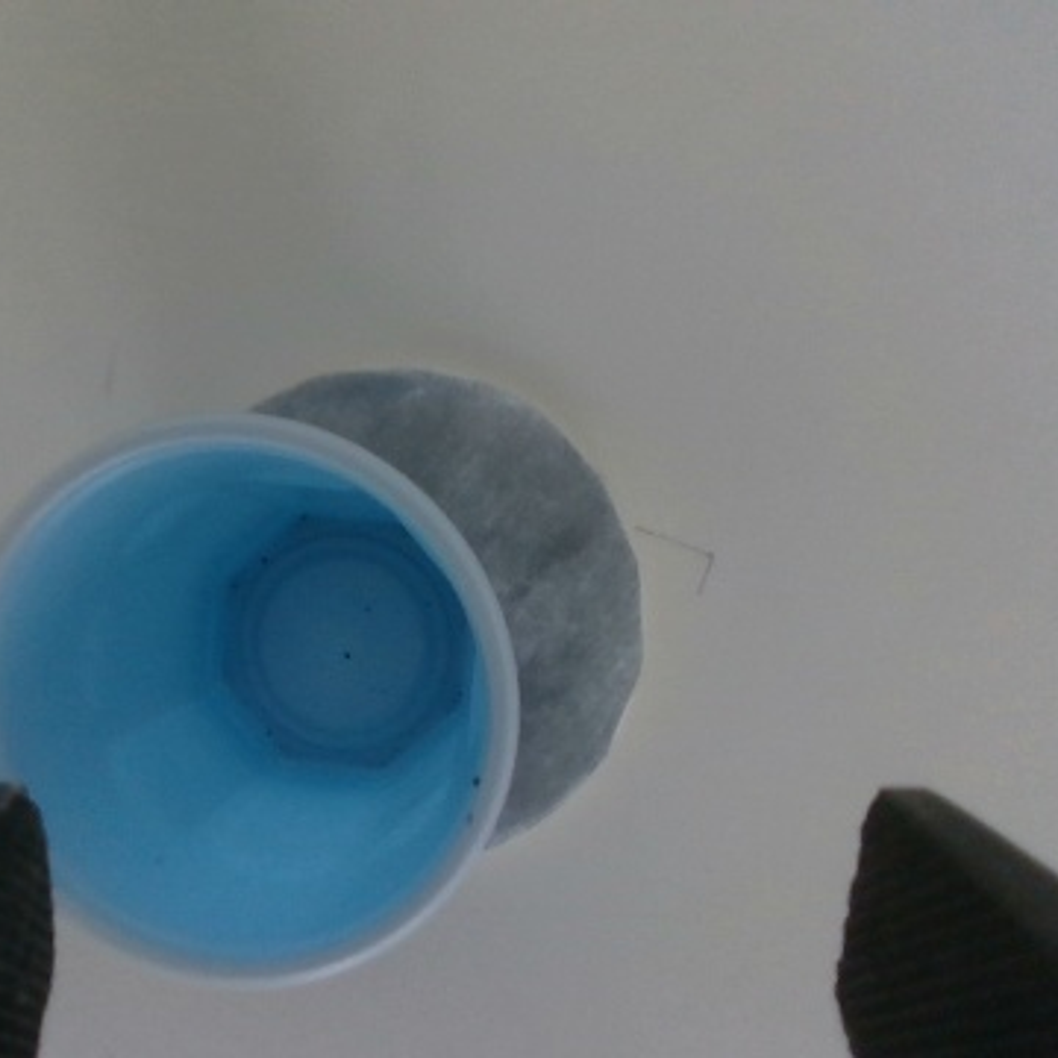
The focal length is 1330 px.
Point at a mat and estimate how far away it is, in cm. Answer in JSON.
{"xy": [556, 589], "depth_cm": 24.8}
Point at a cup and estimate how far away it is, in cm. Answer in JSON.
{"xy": [236, 697], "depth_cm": 24.3}
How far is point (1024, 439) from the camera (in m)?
0.241
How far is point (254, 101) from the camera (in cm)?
24.7
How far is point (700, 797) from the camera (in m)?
0.250
